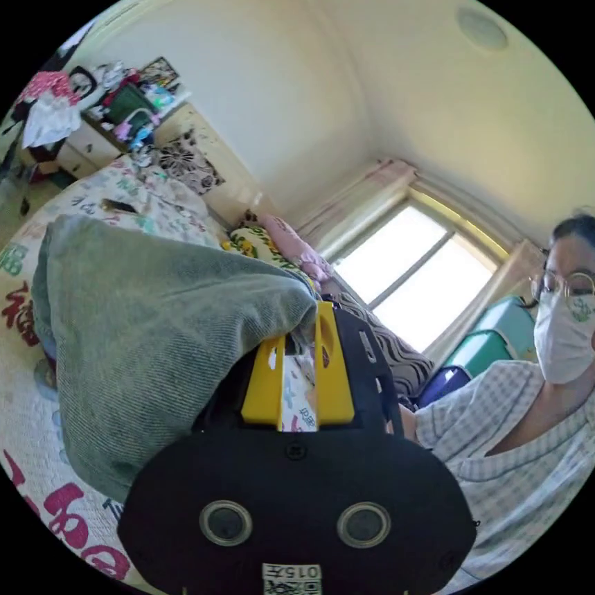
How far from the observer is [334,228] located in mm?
2273

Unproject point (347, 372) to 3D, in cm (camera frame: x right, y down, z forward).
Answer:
(2.1, 3.1, 7.5)

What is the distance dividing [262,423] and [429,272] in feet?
7.948

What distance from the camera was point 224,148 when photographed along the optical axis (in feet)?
5.284

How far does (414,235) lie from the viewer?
7.161 feet

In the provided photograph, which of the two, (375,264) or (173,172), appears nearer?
(173,172)

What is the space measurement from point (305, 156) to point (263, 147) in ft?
2.005

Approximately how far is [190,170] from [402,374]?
7.777 feet

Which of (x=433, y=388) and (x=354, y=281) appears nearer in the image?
(x=433, y=388)

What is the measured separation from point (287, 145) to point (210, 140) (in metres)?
0.942

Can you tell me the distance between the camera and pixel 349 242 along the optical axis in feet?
7.989

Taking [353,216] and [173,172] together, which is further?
[353,216]

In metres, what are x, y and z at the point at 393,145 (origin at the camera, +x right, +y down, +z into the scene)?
(1.468, -2.332, 2.224)

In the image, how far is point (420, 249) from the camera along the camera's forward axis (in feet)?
6.829

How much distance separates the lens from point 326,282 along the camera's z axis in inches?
79.87

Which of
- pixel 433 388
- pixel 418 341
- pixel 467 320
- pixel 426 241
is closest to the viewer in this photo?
pixel 433 388

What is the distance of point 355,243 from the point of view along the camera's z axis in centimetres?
242.2

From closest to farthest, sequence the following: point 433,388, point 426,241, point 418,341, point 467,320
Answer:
point 433,388 < point 467,320 < point 418,341 < point 426,241

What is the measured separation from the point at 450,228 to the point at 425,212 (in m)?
0.434

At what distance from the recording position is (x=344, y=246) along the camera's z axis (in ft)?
8.008

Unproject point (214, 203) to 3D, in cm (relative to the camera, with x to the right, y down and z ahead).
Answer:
(-93.1, -104.9, 191.7)

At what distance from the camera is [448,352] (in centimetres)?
125.7

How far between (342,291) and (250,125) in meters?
2.092
